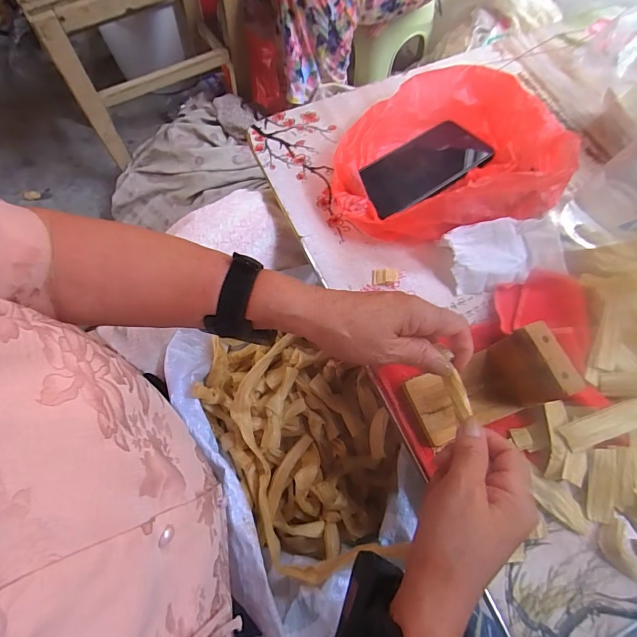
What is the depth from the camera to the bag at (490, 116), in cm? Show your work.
Opposite edges: (331, 197), (580, 141)
True size across the line of sight ≈ 27.1 cm
Apparent size = √((580 - 331)² + (197 - 141)²) = 255 px
Focal length ≈ 400 px
Distance = focal length · true size / apparent size = 400 · 27.1 / 255 = 42.5 cm
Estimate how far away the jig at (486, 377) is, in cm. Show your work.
Opposite edges: (417, 422), (565, 353)
True size across the line of sight ≈ 13.4 cm
Apparent size = √((565 - 417)² + (422 - 353)²) = 163 px
Distance = focal length · true size / apparent size = 400 · 13.4 / 163 = 32.9 cm
